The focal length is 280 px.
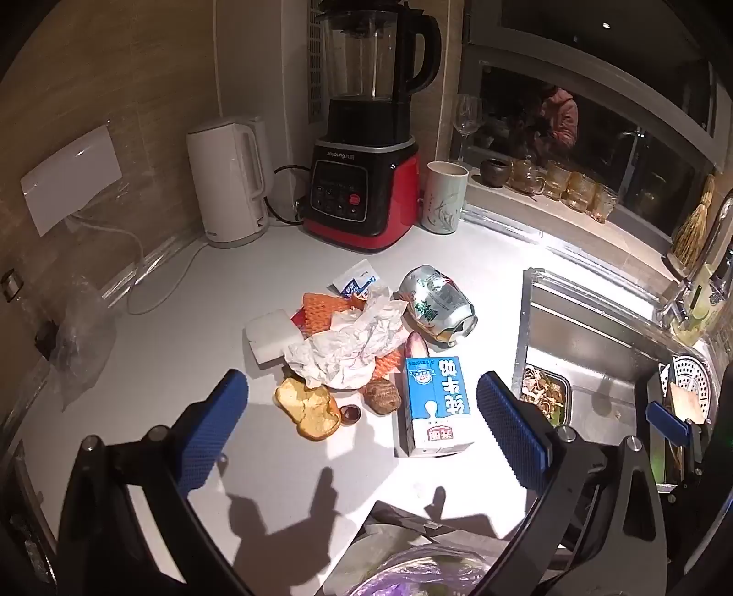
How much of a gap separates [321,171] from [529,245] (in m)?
0.475

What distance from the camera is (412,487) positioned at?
24.1 cm

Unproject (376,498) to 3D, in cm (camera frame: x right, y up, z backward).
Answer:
(1.5, -20.0, -23.4)

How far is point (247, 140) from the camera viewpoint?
0.408 m

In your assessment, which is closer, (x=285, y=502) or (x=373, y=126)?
(x=285, y=502)

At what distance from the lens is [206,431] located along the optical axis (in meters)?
0.074

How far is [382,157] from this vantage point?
1.364ft

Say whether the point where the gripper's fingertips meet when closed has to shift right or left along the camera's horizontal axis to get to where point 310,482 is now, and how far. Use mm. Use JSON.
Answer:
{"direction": "left", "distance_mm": 52}

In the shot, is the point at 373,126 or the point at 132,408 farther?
the point at 373,126

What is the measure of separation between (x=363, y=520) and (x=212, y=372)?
0.856 feet

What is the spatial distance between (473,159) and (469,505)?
74.8 centimetres

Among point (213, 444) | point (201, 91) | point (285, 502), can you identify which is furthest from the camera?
point (201, 91)

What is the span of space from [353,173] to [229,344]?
33.1 cm

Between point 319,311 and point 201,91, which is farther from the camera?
point 201,91

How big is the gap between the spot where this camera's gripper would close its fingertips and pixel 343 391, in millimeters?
206

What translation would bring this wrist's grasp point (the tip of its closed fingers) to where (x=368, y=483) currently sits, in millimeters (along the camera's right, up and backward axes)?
(7, -153, -115)

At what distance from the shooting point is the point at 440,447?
0.782ft

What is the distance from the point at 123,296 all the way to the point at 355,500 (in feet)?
1.822

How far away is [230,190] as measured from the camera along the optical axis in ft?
1.493

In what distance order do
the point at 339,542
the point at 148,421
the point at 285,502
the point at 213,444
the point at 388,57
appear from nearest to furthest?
the point at 213,444
the point at 339,542
the point at 285,502
the point at 148,421
the point at 388,57

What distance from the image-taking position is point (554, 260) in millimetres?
524

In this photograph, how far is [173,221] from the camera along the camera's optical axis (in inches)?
19.89

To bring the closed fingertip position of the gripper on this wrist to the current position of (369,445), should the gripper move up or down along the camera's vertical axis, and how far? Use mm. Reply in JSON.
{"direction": "down", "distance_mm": 123}

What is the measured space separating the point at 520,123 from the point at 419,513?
2.624 ft

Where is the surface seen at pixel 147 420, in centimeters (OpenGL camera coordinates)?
(-28.1, -15.9, -26.7)

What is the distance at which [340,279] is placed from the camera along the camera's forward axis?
43.5 centimetres

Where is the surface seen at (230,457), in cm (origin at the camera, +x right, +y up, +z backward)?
(-14.5, -17.5, -25.4)
